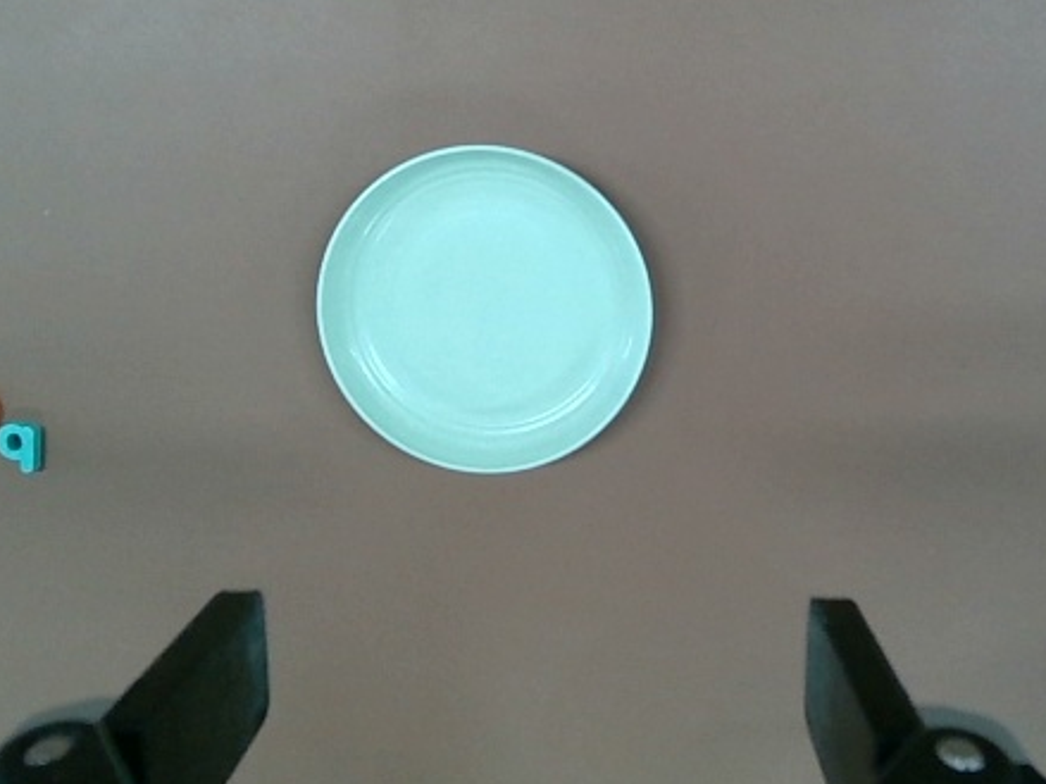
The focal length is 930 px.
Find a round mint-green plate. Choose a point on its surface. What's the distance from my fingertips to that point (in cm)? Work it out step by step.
Where the fingertips would meet: pixel (545, 618), depth: about 16.4 cm
Round mint-green plate: pixel (487, 301), depth: about 56.0 cm
Forward = object depth - fingertip depth = 56.0 - 16.4 = 39.6 cm
Right of the fingertips: about -6.1 cm
Down from the fingertips: about -4.8 cm
Straight-line distance = sqrt(forward^2 + right^2 + down^2) = sqrt(39.6^2 + (-6.1)^2 + (-4.8)^2) = 40.4 cm
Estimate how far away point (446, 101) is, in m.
0.547
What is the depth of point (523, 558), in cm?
59.6
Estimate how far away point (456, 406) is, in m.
0.573
